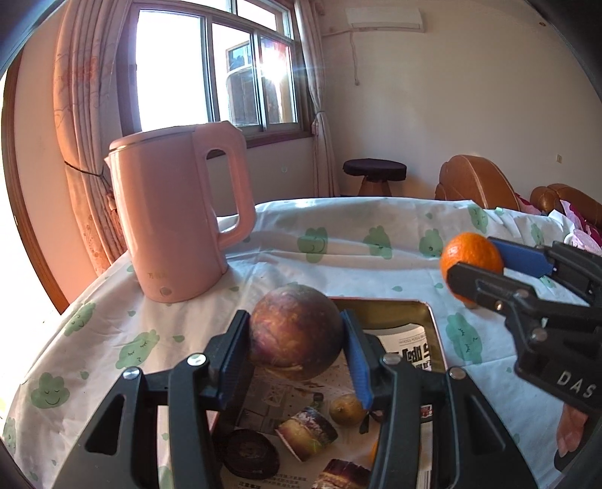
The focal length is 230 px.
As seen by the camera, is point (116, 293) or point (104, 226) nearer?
point (116, 293)

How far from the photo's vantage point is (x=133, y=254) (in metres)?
0.244

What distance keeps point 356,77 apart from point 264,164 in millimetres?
1517

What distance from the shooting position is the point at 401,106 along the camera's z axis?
70.28 inches

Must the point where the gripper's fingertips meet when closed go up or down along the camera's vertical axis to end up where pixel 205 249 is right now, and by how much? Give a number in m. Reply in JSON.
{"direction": "up", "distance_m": 0.045}

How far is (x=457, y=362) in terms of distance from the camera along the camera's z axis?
16.1 centimetres

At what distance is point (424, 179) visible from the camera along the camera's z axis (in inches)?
81.08

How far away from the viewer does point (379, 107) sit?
188.5cm

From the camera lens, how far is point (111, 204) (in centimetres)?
59.4

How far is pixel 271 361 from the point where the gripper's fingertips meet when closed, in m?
0.043

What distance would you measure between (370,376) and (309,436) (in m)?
0.078

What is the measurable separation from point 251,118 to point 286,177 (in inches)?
22.56

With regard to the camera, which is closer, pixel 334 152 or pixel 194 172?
pixel 194 172

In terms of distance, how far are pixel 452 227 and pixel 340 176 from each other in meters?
2.182

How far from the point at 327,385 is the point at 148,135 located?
0.973 feet

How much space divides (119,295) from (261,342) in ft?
0.964

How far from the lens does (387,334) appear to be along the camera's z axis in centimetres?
20.0

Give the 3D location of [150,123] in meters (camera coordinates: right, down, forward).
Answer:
(-0.701, -0.651, 0.815)

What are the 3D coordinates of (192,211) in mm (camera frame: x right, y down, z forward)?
(-122, -55, 253)

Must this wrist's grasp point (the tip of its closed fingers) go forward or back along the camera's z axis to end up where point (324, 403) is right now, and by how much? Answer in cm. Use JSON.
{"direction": "forward", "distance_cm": 2.3}

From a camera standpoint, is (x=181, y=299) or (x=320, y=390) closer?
(x=320, y=390)

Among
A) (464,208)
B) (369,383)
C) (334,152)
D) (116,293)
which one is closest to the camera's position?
(369,383)

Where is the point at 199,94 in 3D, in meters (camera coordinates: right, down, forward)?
(-0.552, -0.954, 1.011)

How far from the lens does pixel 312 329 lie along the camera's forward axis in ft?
0.301

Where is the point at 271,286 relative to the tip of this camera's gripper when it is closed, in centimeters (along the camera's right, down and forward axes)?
(-2.9, 0.1, 15.4)

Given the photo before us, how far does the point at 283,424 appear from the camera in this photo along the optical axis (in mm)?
121

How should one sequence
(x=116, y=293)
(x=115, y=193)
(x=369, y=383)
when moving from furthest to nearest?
1. (x=116, y=293)
2. (x=115, y=193)
3. (x=369, y=383)
